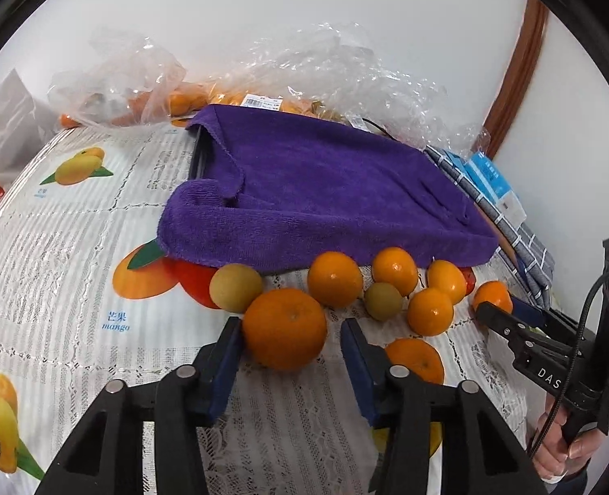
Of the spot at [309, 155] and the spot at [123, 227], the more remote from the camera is the spot at [309, 155].
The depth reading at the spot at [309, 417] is 0.10 m.
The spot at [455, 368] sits 0.14 m from the camera.
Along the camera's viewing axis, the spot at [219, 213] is 0.12 m out.
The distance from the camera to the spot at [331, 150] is 0.31 m.
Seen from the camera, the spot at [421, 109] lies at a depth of 0.43 m.
